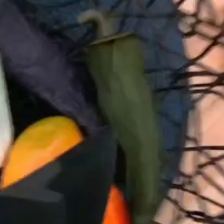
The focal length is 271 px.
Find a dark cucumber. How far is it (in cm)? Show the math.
Pixel: (125, 106)
Endpoints: (109, 124), (156, 112)
Span in pixels = √((156 - 109)² + (124 - 112)²) = 49 px
Physical span ≈ 3.1 cm
Depth = focal length × physical span / span in pixels = 271 × 3.1 / 49 = 17.1 cm
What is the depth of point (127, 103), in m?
0.17
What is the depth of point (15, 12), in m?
0.14
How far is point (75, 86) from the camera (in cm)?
16.3
